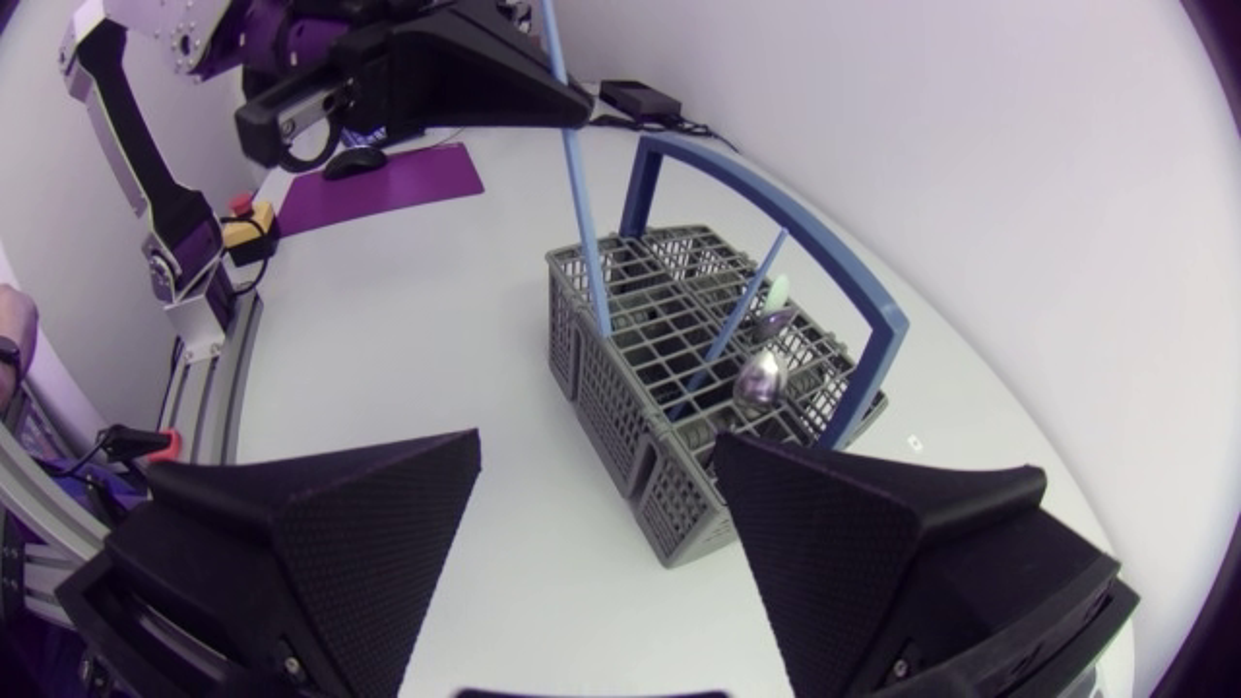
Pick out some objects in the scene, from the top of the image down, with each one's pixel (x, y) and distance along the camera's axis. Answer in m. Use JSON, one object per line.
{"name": "black box", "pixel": [640, 101], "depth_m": 0.933}
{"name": "black computer mouse", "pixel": [351, 161], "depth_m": 0.648}
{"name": "purple mouse pad", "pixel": [446, 171], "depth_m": 0.683}
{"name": "metal spoon", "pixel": [768, 326], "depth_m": 0.257}
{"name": "metal spoon", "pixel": [761, 382], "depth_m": 0.216}
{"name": "gray cutlery basket", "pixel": [644, 394], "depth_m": 0.227}

